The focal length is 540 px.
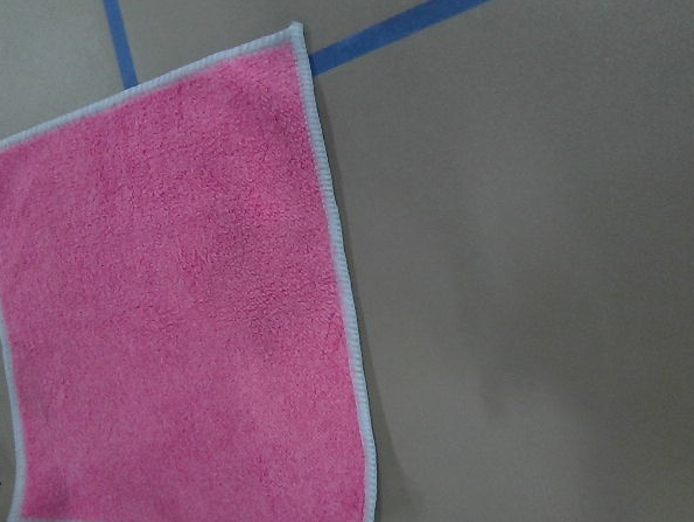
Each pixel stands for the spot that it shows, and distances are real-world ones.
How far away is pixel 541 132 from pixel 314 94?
0.333 feet

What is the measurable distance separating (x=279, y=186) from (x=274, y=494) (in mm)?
153

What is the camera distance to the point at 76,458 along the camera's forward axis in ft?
1.067

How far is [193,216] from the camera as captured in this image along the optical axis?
27.8 centimetres

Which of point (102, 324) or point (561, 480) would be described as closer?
point (561, 480)

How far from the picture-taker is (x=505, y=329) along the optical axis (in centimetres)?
22.1

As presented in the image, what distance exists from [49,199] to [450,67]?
246 mm

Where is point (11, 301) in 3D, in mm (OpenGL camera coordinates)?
(-216, -26, -341)

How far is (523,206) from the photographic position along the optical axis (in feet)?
0.705

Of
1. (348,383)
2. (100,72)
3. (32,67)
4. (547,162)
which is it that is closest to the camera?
(547,162)

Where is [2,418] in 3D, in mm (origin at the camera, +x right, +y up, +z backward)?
(-231, -106, -356)

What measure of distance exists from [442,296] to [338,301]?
4.8 cm

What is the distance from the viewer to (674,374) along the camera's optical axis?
0.198 meters

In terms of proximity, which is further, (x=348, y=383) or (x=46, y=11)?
(x=46, y=11)

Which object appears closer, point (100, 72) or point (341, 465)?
point (341, 465)

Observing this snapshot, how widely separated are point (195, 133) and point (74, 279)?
0.121 meters

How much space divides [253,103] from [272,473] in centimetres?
18.2

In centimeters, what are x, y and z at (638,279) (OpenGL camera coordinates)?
(10.8, -0.7, -20.1)

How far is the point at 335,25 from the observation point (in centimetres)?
24.1

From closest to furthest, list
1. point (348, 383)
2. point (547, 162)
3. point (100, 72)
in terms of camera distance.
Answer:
1. point (547, 162)
2. point (348, 383)
3. point (100, 72)

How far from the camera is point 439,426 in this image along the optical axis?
0.771 ft

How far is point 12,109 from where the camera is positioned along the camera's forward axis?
33.3cm

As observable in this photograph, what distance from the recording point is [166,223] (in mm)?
286
